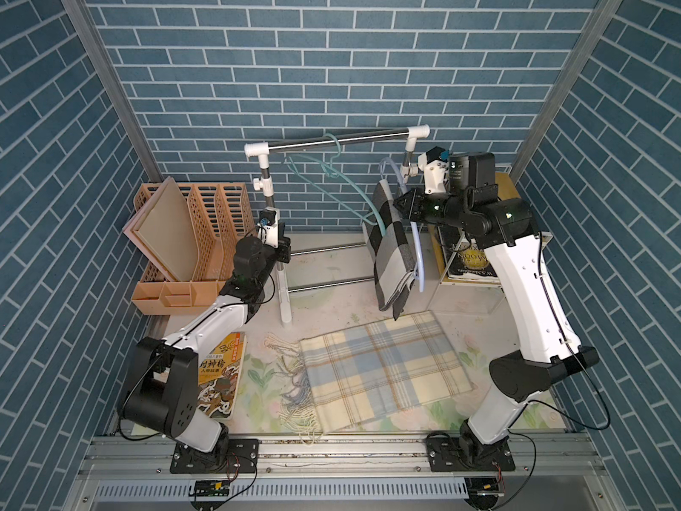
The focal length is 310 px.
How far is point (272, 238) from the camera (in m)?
0.736
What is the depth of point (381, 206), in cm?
84.0
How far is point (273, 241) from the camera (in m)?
0.734
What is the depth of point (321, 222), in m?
1.242
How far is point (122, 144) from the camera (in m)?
0.896
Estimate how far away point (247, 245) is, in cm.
65.1
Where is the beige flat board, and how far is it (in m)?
(170, 235), 0.969 m
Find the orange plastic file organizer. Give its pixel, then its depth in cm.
(211, 227), 113.0 cm
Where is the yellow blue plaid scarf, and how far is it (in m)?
(369, 371), 0.879 m
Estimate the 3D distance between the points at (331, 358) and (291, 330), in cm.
15.5
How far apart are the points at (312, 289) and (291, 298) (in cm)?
7.5
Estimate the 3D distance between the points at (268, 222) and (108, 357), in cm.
57.8
